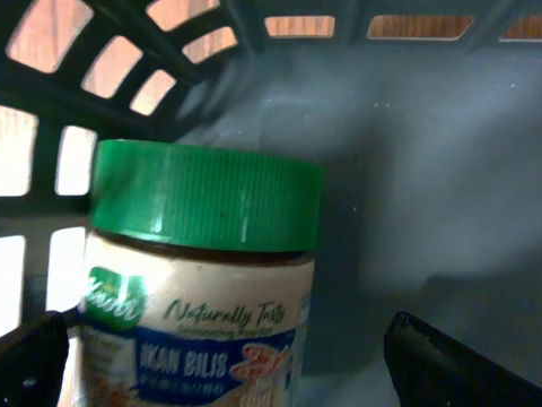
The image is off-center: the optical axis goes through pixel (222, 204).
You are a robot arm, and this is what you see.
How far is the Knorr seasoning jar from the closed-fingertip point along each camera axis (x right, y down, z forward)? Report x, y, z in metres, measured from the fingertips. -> (-0.003, -0.031, -0.014)
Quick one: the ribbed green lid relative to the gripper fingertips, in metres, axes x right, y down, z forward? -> (-0.008, -0.035, -0.014)
